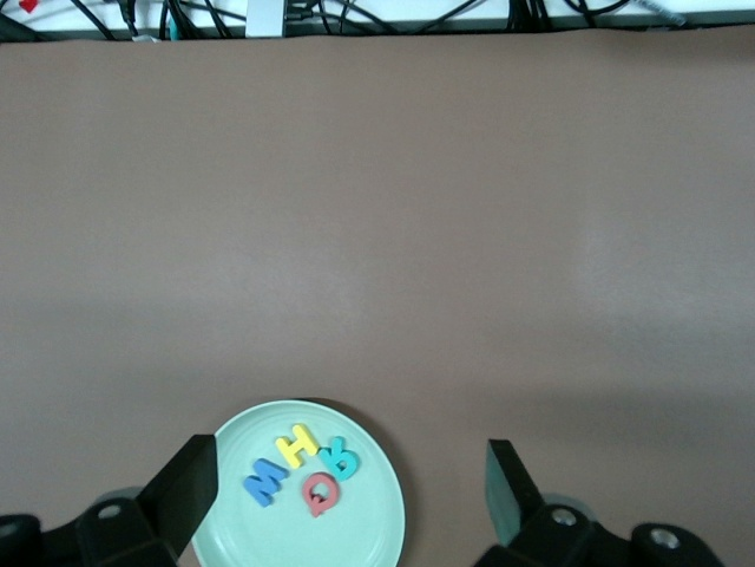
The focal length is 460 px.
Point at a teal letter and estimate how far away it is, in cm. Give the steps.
Position in the image: (339, 456)
Opposite edges: (330, 446), (353, 474)
Apparent size = √((353 - 330)² + (474 - 446)²) = 36 px
Physical size ≈ 3.2 cm
Distance from the camera = focal length · physical size / apparent size = 460 · 3.2 / 36 = 40.9 cm
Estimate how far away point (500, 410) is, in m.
0.408
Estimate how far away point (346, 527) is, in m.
0.415
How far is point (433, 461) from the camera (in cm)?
41.4
